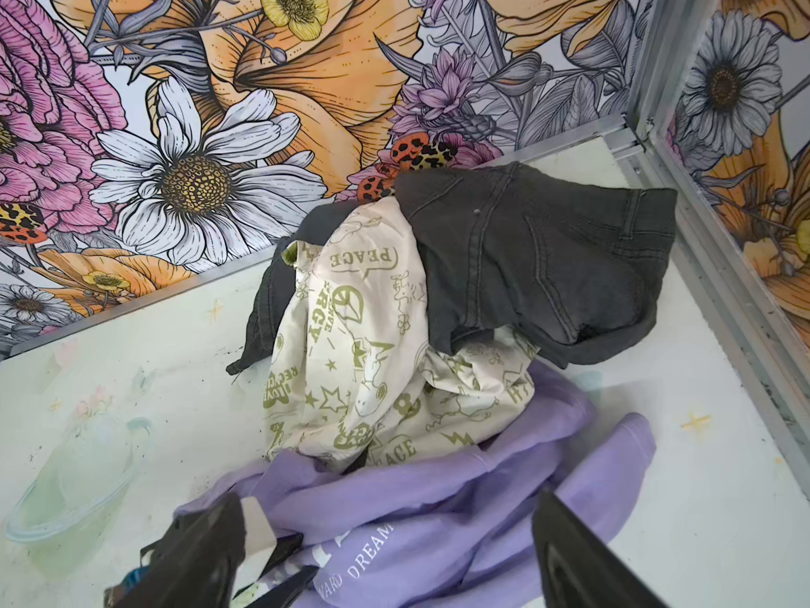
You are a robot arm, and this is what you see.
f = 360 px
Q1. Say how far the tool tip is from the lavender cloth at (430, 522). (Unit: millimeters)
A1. 180 millimeters.

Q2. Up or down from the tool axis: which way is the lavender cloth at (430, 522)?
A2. Down.

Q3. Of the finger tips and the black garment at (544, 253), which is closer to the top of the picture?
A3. The black garment at (544, 253).

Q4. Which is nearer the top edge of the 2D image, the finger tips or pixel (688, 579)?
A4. The finger tips.

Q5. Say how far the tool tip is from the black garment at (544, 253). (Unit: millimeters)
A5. 251 millimeters.

